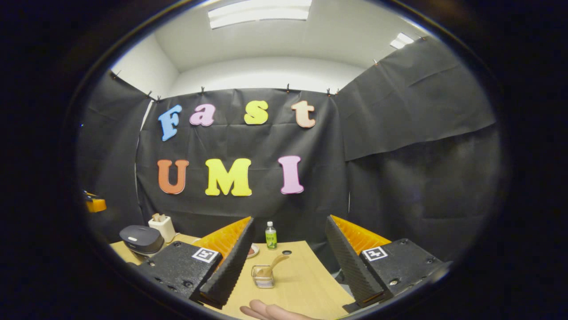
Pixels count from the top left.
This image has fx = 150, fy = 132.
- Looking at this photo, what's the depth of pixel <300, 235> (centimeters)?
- around 97.9 centimeters
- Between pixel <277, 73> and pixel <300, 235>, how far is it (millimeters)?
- around 1799 millimeters
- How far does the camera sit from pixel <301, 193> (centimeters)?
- around 104.6 centimeters
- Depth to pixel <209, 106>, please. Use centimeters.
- around 106.0 centimeters
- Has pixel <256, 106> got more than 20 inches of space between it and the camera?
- yep
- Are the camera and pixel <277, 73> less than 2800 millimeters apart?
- yep
